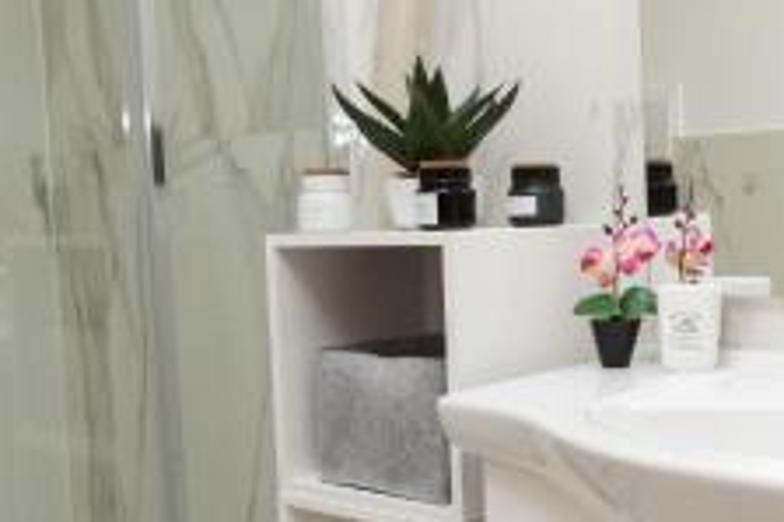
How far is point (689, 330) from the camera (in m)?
1.47
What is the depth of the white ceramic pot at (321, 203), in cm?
165.3
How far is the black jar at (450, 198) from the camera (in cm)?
155.1
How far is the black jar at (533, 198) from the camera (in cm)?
160.3
